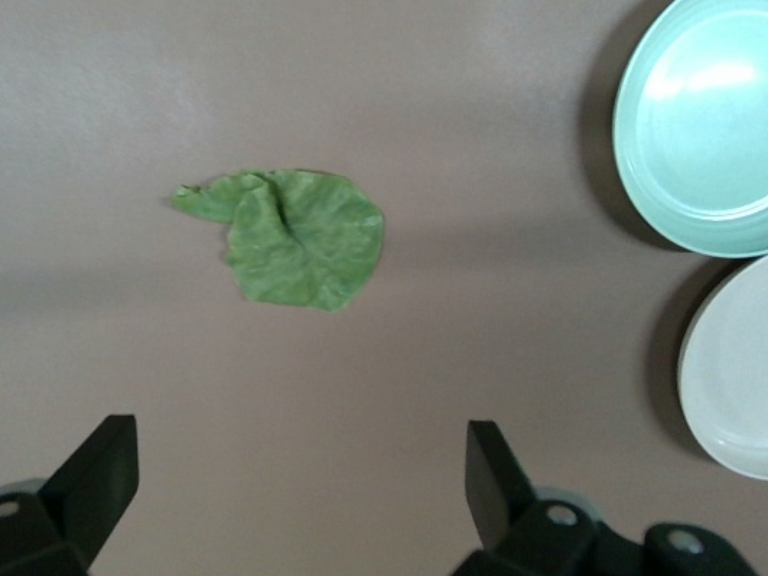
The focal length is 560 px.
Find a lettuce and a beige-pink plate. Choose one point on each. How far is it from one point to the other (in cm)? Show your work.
Lettuce: pixel (290, 236), depth ≈ 39.5 cm
Beige-pink plate: pixel (752, 373), depth ≈ 43.5 cm
Offset across the image ≈ 37.4 cm
Depth offset = 43.5 - 39.5 = 4.0 cm
Distance = √(offset across the image² + depth offset²) = √(37.4² + 4.0²) = 37.6 cm
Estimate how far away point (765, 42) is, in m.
0.380
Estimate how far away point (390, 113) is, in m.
0.389
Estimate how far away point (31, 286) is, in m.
0.405
